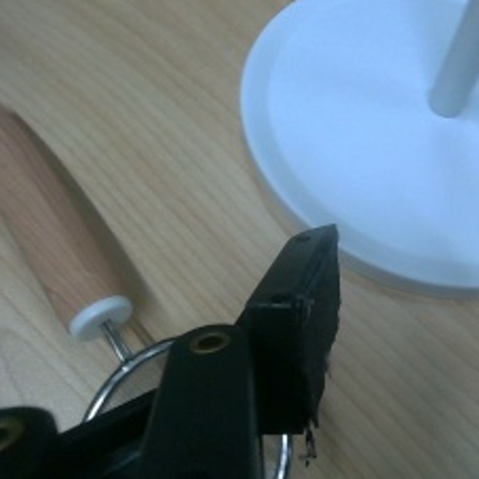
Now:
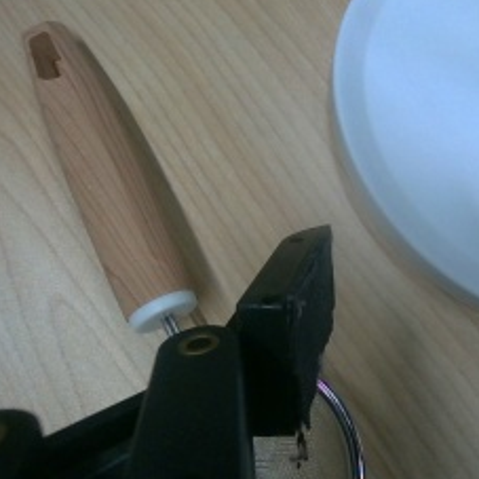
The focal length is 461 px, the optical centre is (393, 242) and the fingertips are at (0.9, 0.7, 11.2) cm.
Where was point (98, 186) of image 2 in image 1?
[33, 221]
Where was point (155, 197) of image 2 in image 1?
[88, 227]
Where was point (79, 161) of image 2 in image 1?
[15, 204]
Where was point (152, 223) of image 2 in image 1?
[85, 244]
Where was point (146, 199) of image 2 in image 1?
[79, 227]
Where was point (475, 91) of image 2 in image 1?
[368, 107]
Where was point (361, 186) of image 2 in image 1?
[277, 199]
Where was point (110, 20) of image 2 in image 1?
[40, 93]
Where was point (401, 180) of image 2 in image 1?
[312, 188]
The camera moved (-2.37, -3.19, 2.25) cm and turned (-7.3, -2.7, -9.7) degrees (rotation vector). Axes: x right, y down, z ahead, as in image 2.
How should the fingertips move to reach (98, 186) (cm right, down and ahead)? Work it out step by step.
Same point in image 1: (33, 221)
Lens distortion: small
With the camera's turn undone = (33, 221) rotated by (7.3, 2.7, 9.7) degrees = (73, 105)
Shift in y = 105 - 186 = -81 px
Pixels from centre = 105 - 242 = -137 px
Depth = (focal length * move down - pixels from centre * move ahead) / shift = (461 * (-3.19) - (-137) * 2.25) / (-81) = (-1470.59 - (-308.25)) / (-81) = -1162.34 / (-81) = 14.3 cm
Right of the camera ~ -9.3 cm
Down from the camera ~ -1.7 cm
Offset = (right, down, depth) - fingertips = (-9.3, -1.7, 14.3) - (0.9, 0.7, 11.2) = (-10.2, -2.4, 3.1) cm
Between the fingers? no
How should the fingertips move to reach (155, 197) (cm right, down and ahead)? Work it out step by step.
Same point in image 1: (88, 227)
Lens distortion: small
With the camera's turn undone = (88, 227) rotated by (7.3, 2.7, 9.7) degrees = (124, 120)
Shift in y = 120 - 197 = -77 px
Pixels from centre = 120 - 242 = -122 px
Depth = (focal length * move down - pixels from centre * move ahead) / shift = (461 * (-3.19) - (-122) * 2.25) / (-77) = (-1470.59 - (-274.5)) / (-77) = -1196.09 / (-77) = 15.5 cm
Right of the camera = (x - centre x) * depth / focal length = (155 - 393) * 15.5 / 461 = -8.0 cm
Down from the camera = (y - centre y) * depth / focal length = (197 - 242) * 15.5 / 461 = -1.5 cm
Offset = (right, down, depth) - fingertips = (-8.0, -1.5, 15.5) - (0.9, 0.7, 11.2) = (-8.9, -2.2, 4.3) cm
Between the fingers? no
